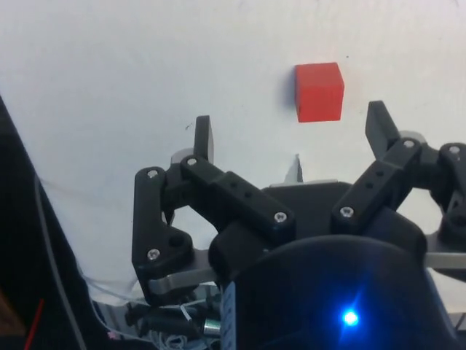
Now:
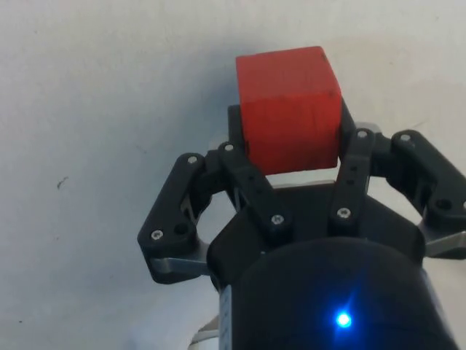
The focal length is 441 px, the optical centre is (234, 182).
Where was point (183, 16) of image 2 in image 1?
[286, 31]
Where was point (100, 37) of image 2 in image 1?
[234, 40]
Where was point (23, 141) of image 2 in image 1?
[171, 99]
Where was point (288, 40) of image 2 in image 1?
[347, 49]
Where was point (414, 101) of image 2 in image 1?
[422, 92]
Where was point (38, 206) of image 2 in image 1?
[170, 142]
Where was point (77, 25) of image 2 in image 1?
[222, 32]
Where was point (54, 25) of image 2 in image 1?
[208, 31]
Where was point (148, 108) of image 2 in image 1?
[253, 84]
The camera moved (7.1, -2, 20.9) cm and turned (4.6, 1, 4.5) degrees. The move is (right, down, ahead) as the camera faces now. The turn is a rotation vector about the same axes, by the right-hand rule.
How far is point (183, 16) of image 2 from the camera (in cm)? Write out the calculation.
Same point in image 1: (286, 31)
Lens distortion: small
Without the rotation = (286, 31) rotated by (-4.6, -1, -4.5) degrees = (267, 67)
Shift in x = 267 − 183 = 84 px
Pixels from centre = 267 − 234 = 33 px
Depth = (focal length × move right − pixels from centre × move ahead) ÷ shift = (441 × 7.1 − 33 × 20.9) ÷ 84 = (3131.1 − 689.7) ÷ 84 = 2441.4 ÷ 84 = 29.1 cm
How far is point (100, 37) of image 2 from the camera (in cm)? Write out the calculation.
Same point in image 1: (234, 40)
Lens distortion: small
Without the rotation = (234, 40) rotated by (-4.6, -1, -4.5) degrees = (217, 79)
Shift in x = 217 − 100 = 117 px
Pixels from centre = 217 − 234 = -17 px
Depth = (focal length × move right − pixels from centre × move ahead) ÷ shift = (441 × 7.1 − (-17) × 20.9) ÷ 117 = (3131.1 − (-355.3)) ÷ 117 = 3486.4 ÷ 117 = 29.8 cm
